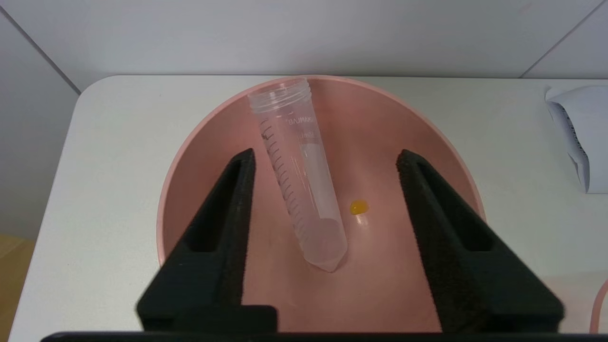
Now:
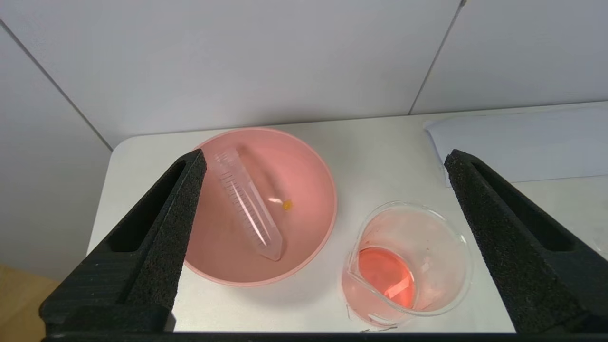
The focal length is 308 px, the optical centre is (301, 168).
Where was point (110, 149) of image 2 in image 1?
[76, 91]
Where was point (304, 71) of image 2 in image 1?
out of view
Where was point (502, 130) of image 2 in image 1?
out of view
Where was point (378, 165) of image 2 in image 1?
[485, 150]
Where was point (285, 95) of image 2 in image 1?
[361, 25]
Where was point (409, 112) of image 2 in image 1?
[522, 75]
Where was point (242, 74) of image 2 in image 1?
out of view
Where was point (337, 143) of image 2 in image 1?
[423, 110]
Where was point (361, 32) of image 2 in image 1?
out of view
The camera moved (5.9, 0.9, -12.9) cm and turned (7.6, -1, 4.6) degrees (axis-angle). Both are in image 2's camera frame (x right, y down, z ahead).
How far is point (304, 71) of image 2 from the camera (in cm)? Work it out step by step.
Same point in image 1: out of view, so can't triangulate
Depth: about 33.4 cm
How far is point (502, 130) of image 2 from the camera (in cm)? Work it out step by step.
Same point in image 1: out of view, so can't triangulate
Depth: about 40.3 cm
